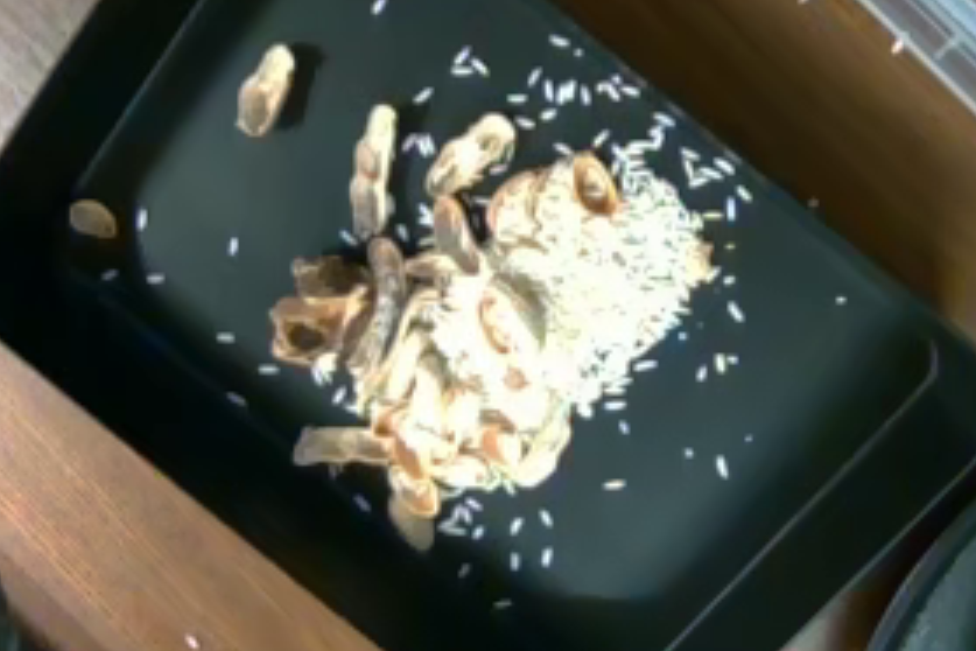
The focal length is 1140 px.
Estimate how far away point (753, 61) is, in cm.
33.7
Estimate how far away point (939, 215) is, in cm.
33.8
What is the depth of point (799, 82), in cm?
33.7
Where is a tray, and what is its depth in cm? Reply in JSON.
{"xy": [592, 649], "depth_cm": 38.1}
